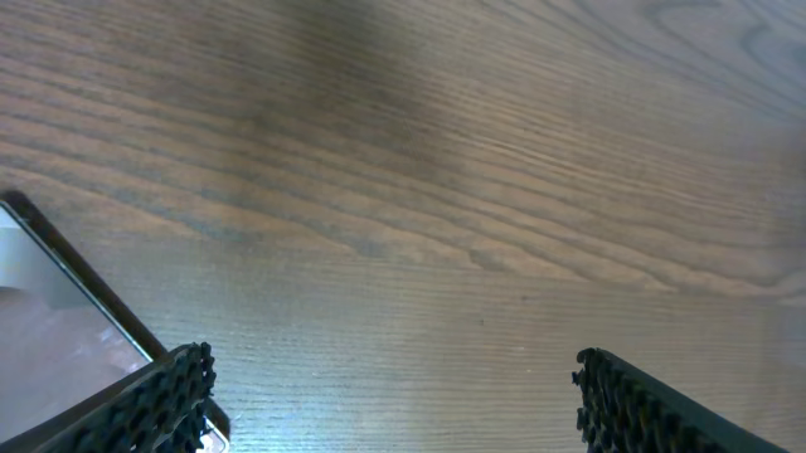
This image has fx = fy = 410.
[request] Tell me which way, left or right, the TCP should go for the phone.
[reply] Left.
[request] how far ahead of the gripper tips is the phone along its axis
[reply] About 7.8 centimeters.
